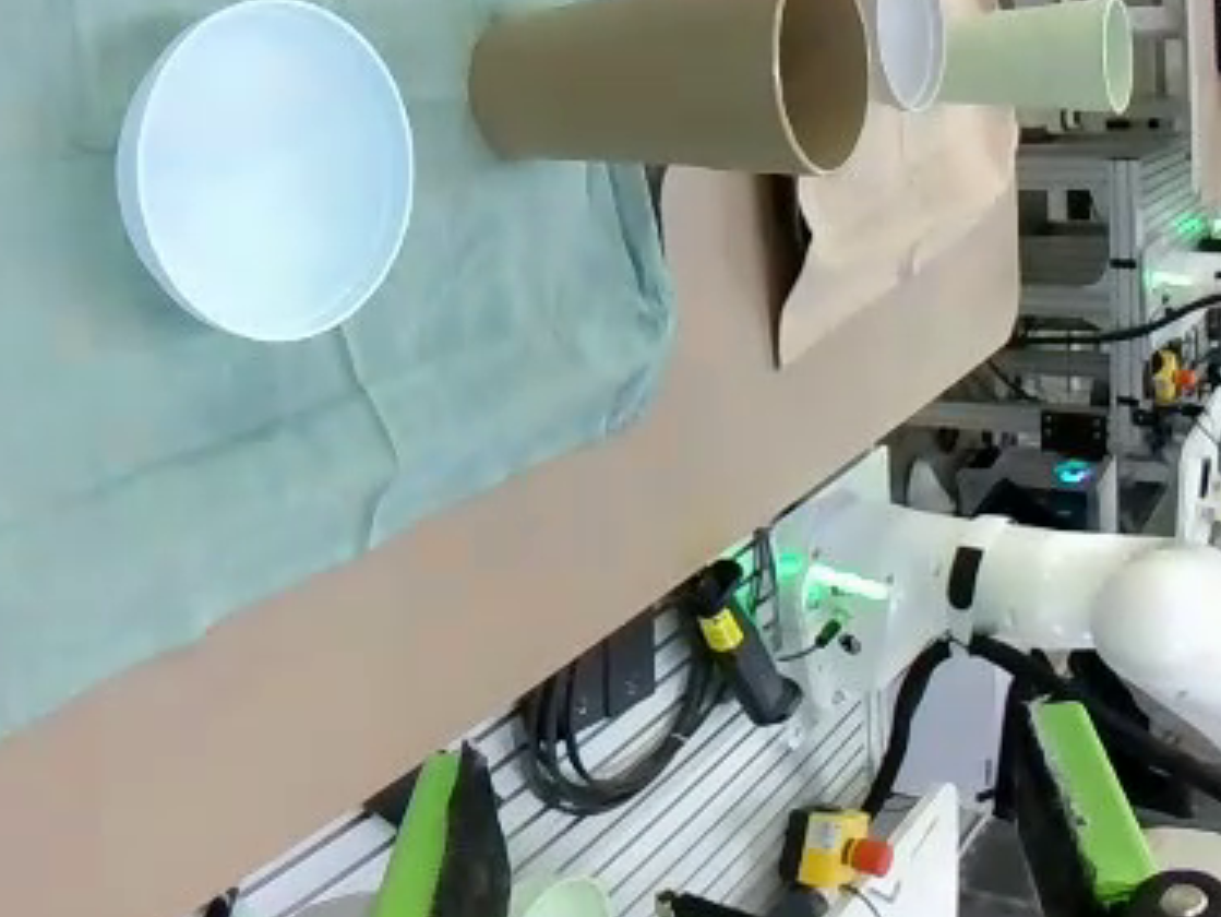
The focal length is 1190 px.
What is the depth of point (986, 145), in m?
1.12
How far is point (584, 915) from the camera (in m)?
0.84
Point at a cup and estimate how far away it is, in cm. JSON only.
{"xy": [734, 67], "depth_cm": 46.0}
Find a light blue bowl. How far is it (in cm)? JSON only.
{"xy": [266, 171], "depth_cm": 41.5}
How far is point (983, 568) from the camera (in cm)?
104.9
